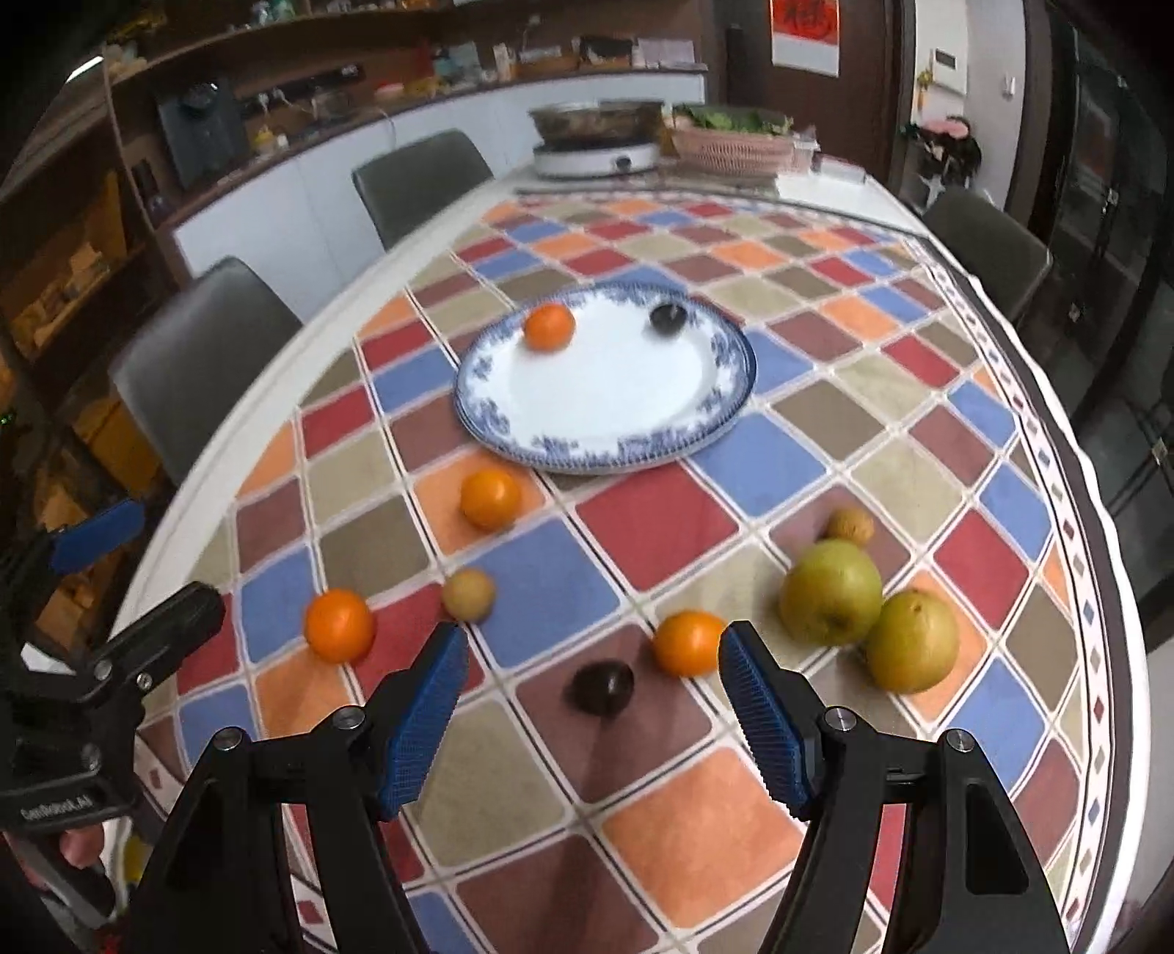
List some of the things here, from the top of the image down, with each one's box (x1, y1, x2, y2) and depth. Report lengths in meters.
- metal pan: [529, 101, 662, 150]; 0.604 m
- pink woven basket: [672, 127, 815, 176]; 0.558 m
- gray chair: [352, 130, 493, 250]; 0.715 m
- white electric stove: [534, 142, 660, 179]; 0.622 m
- blue and white plate: [454, 283, 756, 474]; 0.304 m
- orange fruit: [523, 302, 576, 352]; 0.324 m
- orange fruit: [460, 467, 522, 532]; 0.237 m
- small brown round fruit: [824, 506, 875, 547]; 0.206 m
- green pear: [778, 539, 883, 646]; 0.169 m
- small brown round fruit: [441, 567, 495, 622]; 0.208 m
- orange fruit: [304, 589, 375, 663]; 0.194 m
- small brown round fruit: [864, 589, 959, 694]; 0.151 m
- orange fruit: [652, 611, 726, 677]; 0.181 m

